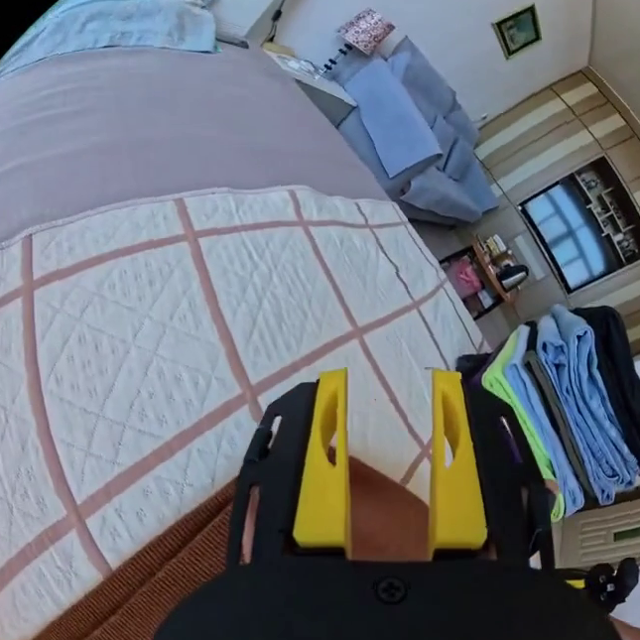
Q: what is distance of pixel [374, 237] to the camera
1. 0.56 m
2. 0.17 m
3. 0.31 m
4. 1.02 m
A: 1
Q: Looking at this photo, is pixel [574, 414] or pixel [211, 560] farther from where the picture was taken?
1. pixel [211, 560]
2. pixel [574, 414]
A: 2
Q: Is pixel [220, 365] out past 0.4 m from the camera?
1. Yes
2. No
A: 2
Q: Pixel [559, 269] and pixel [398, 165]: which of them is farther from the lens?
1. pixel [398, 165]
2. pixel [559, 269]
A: 2
